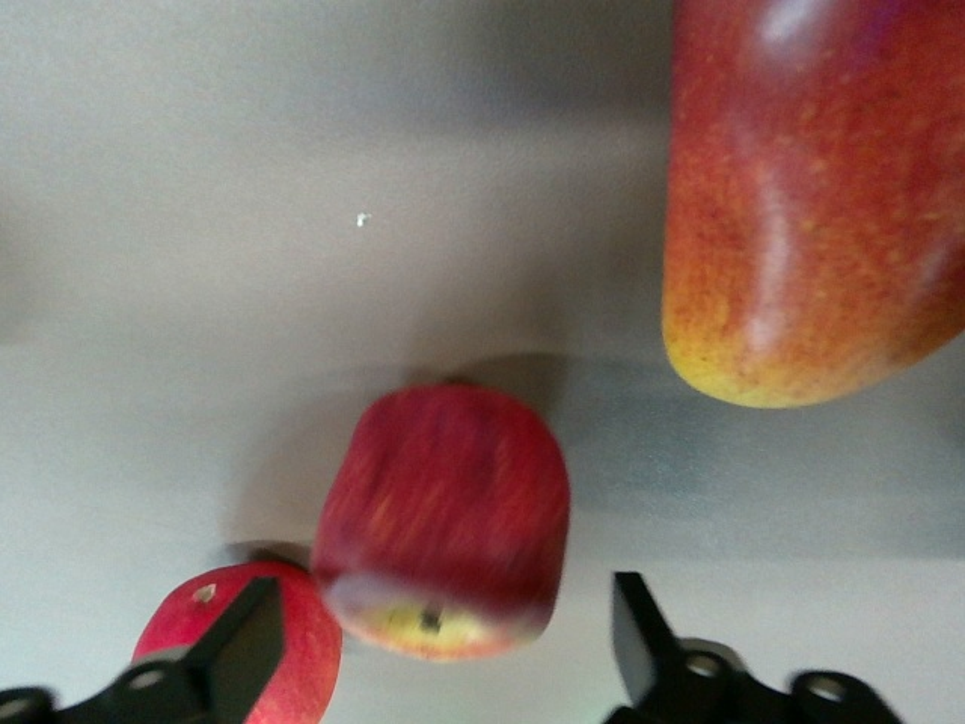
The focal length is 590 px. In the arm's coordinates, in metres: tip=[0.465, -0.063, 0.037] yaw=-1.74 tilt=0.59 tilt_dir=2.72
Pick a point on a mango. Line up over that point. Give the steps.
Mango: at (814, 195)
Spot straight below the gripper: (476, 473)
Gap right in the picture ≈ 0.059 m
Gap up in the picture ≈ 0.119 m
Picture right, in the arm's axes = (cos(yaw), sin(yaw)) = (cos(-1.74), sin(-1.74)) = (-0.168, -0.986)
Picture up, in the arm's axes = (-sin(yaw), cos(yaw)) = (0.986, -0.168)
Move = gap right × picture right + gap up × picture up = 0.059 × (-0.168, -0.986) + 0.119 × (0.986, -0.168) = (0.107, -0.078) m
New position = tip + move = (0.465, -0.063) + (0.107, -0.078) = (0.572, -0.141) m
Length of the move = √(0.107² + (-0.078)²) = 0.132 m
Already lined up (within 0.02 m)? 0.132 ≥ 0.02, so no
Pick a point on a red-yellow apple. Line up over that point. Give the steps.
Red-yellow apple: at (445, 522)
Spot straight below the gripper: (476, 473)
Gap right in the picture ≈ 0.005 m (measured parallel to the ground, though from here the point appears left of the landing spot)
Gap up in the picture ≈ 0.048 m (measured parallel to the ground, though from here the point appears below the landing spot)
Picture right, in the arm's axes = (cos(yaw), sin(yaw)) = (cos(-1.74), sin(-1.74)) = (-0.168, -0.986)
Picture up, in the arm's axes = (-sin(yaw), cos(yaw)) = (0.986, -0.168)
Move = gap right × picture right + gap up × picture up = 0.005 × (-0.168, -0.986) + 0.048 × (0.986, -0.168) = (0.046, -0.013) m
New position = tip + move = (0.465, -0.063) + (0.046, -0.013) = (0.511, -0.076) m
Length of the move = √(0.046² + (-0.013)²) = 0.048 m
Already lined up (within 0.02 m)? 0.048 ≥ 0.02, so no
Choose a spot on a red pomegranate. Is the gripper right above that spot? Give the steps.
Red pomegranate: at (309, 664)
Spot straight below the gripper: (476, 473)
Gap right in the picture ≈ -0.060 m
Gap up in the picture ≈ -0.075 m
Picture right, in the arm's axes = (cos(yaw), sin(yaw)) = (cos(-1.74), sin(-1.74)) = (-0.168, -0.986)
Picture up, in the arm's axes = (-sin(yaw), cos(yaw)) = (0.986, -0.168)
Move = gap right × picture right + gap up × picture up = -0.060 × (-0.168, -0.986) + (-0.075) × (0.986, -0.168) = (-0.064, 0.072) m
New position = tip + move = (0.465, -0.063) + (-0.064, 0.072) = (0.401, 0.009) m
Length of the move = √((-0.064)² + 0.072²) = 0.096 m
Lined up (within 0.02 m)? 0.096 ≥ 0.02, so no
